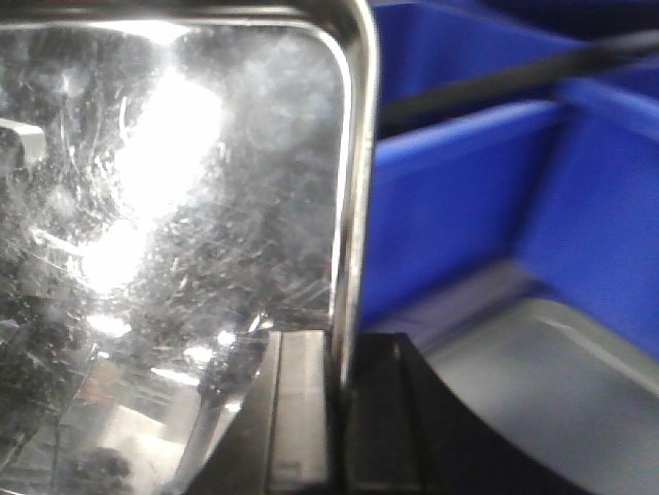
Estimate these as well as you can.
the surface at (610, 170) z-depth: 0.374 m
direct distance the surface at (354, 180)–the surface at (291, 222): 0.028 m
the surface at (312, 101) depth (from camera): 0.137 m
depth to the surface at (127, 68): 0.149 m
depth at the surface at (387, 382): 0.091 m
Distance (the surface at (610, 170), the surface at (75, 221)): 0.360 m
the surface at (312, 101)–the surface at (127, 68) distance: 0.057 m
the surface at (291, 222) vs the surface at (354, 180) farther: the surface at (291, 222)
